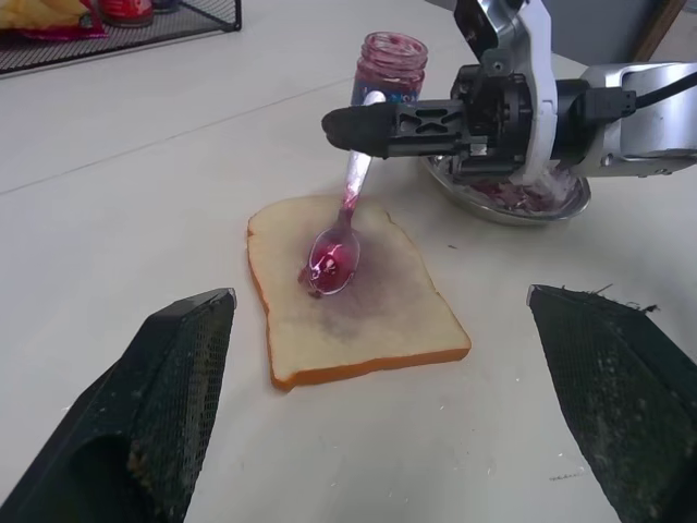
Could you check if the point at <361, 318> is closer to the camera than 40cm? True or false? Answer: True
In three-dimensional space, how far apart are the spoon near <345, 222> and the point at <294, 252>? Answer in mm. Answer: 34mm
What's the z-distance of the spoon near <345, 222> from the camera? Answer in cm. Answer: 25.3cm
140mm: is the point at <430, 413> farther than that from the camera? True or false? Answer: True
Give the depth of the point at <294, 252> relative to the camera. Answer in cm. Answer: 25.3cm
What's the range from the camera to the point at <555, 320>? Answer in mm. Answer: 92mm
